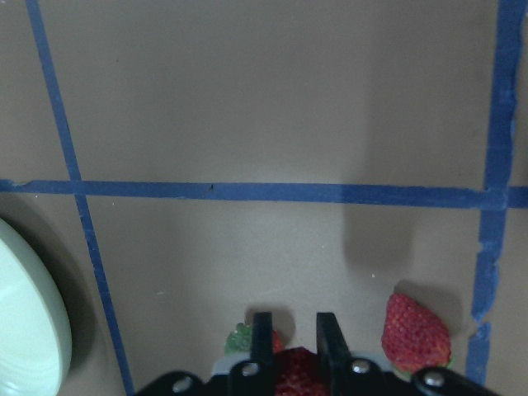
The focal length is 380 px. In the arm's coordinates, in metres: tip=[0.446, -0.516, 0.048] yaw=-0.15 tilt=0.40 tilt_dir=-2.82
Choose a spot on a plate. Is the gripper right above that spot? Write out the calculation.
Plate: at (35, 333)
Going straight down, the gripper lands at: (294, 337)
Offset right in the picture ≈ -0.237 m
Offset up in the picture ≈ -0.088 m
Picture right, in the arm's axes = (cos(yaw), sin(yaw)) = (cos(-0.15), sin(-0.15)) = (0.989, -0.149)
Picture up, in the arm's axes = (-sin(yaw), cos(yaw)) = (0.149, 0.989)
Move = offset right × picture right + offset up × picture up = -0.237 × (0.989, -0.149) + (-0.088) × (0.149, 0.989) = (-0.248, -0.052) m
New position = tip + move = (0.446, -0.516) + (-0.248, -0.052) = (0.198, -0.568) m
Length of the move = √((-0.248)² + (-0.052)²) = 0.253 m
Lined up (within 0.02 m)? 0.253 ≥ 0.02, so no
